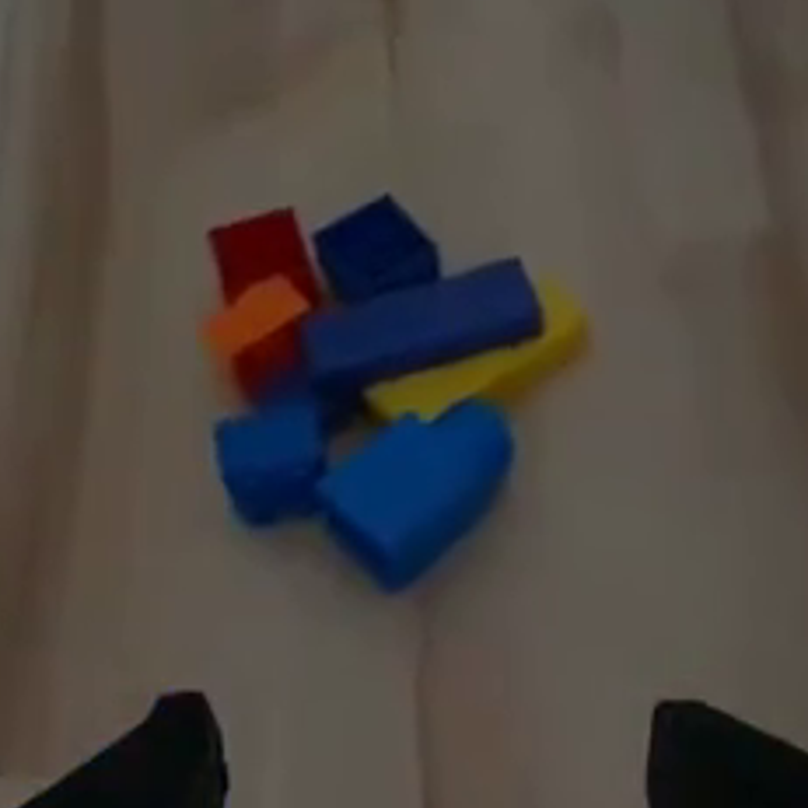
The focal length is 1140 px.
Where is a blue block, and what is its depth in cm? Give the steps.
Position in the image: (407, 494)
Edge pixels: (346, 550), (499, 411)
Size in pixels = sqrt((499 - 346)^2 + (550 - 411)^2) = 207 px
Actual size: about 6.4 cm
Distance from the camera = focal length * actual size / size in pixels = 1140 * 6.4 / 207 = 35.2 cm
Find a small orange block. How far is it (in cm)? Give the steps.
Position in the image: (253, 337)
Edge pixels: (226, 363), (309, 304)
Size in pixels = sqrt((309 - 226)^2 + (363 - 304)^2) = 102 px
Actual size: about 3.3 cm
Distance from the camera = focal length * actual size / size in pixels = 1140 * 3.3 / 102 = 36.9 cm
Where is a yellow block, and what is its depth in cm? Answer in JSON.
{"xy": [494, 376], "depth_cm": 36.9}
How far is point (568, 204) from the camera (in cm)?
41.8
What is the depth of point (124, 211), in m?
0.441
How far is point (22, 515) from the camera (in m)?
0.384
